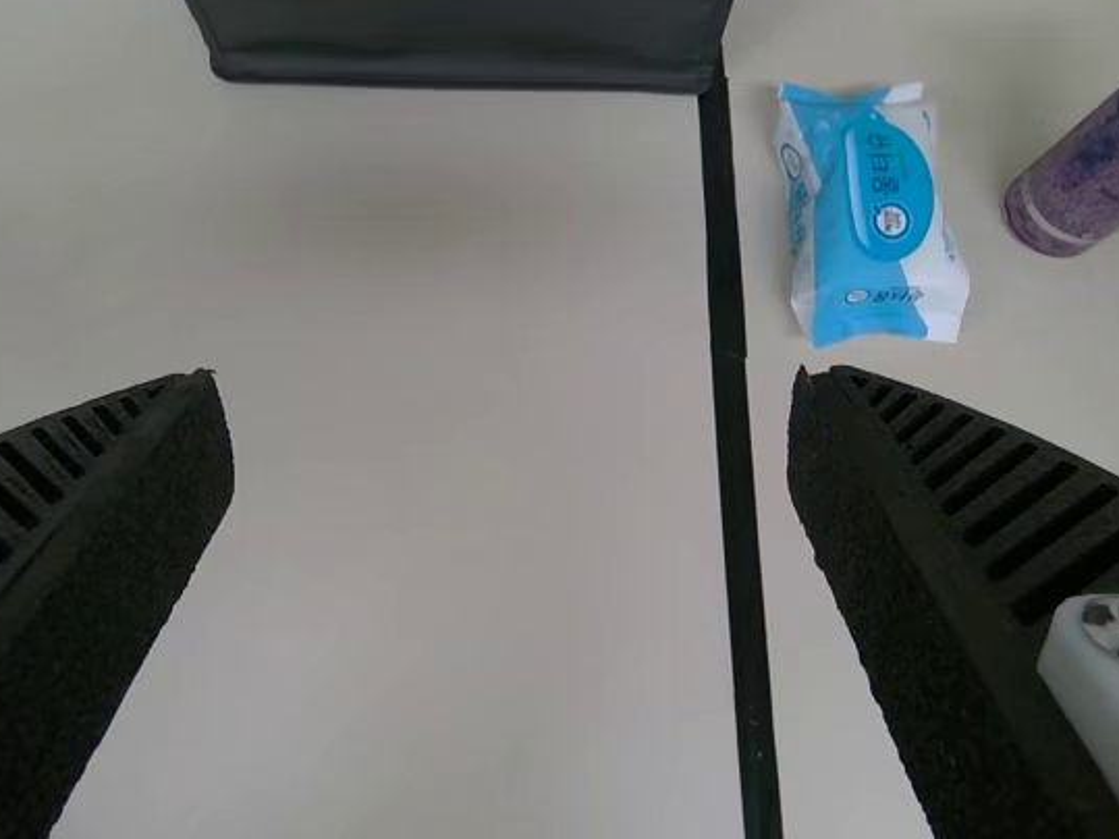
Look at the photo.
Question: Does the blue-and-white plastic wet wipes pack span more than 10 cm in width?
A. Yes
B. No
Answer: B

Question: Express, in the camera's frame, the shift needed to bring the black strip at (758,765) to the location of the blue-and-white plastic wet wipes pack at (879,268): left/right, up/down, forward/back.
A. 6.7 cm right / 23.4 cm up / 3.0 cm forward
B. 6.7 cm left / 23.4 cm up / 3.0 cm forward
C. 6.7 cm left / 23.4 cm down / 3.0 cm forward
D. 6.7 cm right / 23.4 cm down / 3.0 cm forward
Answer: A

